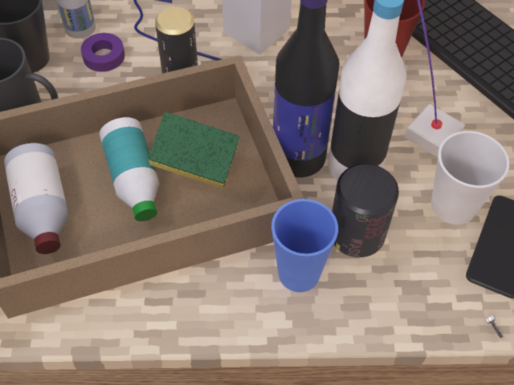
depth reading for the surface at (182, 56): 1.03 m
viewer distance to the can at (364, 208): 0.87 m
depth to the cup at (470, 168): 0.98 m
straight-line distance the mug at (21, 81) to the cup at (470, 168): 0.60 m
est. distance the can at (364, 208) to the sponge at (193, 149): 0.23 m
the sponge at (193, 149) observed depth: 0.94 m
